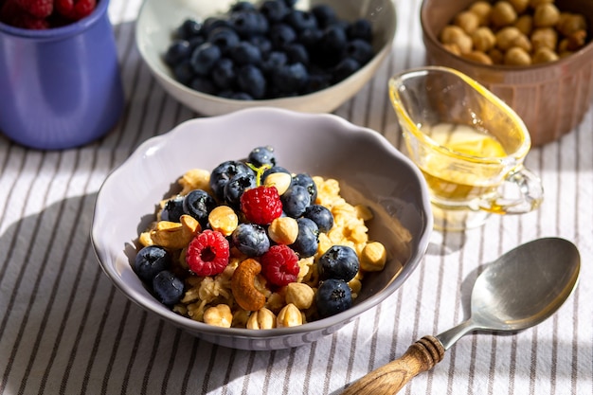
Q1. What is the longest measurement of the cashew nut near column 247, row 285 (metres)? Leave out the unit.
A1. 0.023

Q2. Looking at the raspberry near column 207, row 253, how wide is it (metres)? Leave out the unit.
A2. 0.020

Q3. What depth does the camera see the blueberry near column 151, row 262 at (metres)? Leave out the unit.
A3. 0.557

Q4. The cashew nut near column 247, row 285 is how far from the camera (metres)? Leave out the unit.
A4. 0.534

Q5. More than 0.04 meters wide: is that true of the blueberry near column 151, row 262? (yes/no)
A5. no

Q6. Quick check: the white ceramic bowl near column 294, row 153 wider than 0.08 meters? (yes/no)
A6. yes

